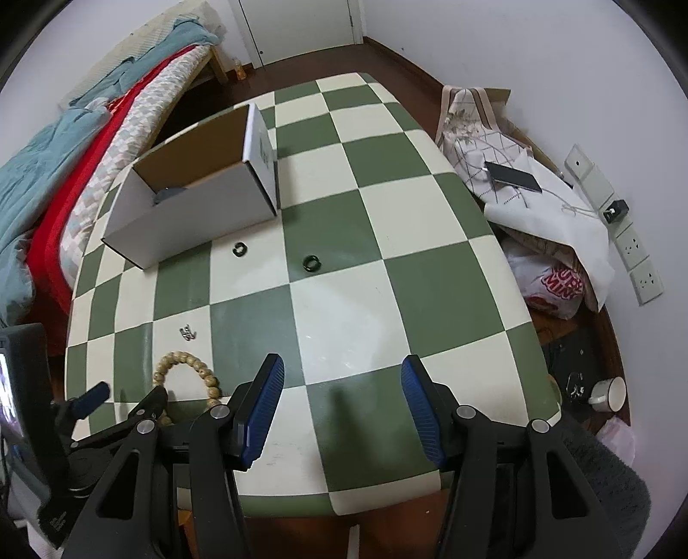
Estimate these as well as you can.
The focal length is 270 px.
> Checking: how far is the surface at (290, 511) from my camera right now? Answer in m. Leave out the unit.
0.137
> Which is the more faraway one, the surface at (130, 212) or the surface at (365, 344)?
surface at (130, 212)
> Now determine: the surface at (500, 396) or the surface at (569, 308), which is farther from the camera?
surface at (569, 308)
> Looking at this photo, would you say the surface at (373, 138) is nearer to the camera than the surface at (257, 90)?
yes
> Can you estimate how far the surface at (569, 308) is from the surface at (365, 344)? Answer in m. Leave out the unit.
0.605
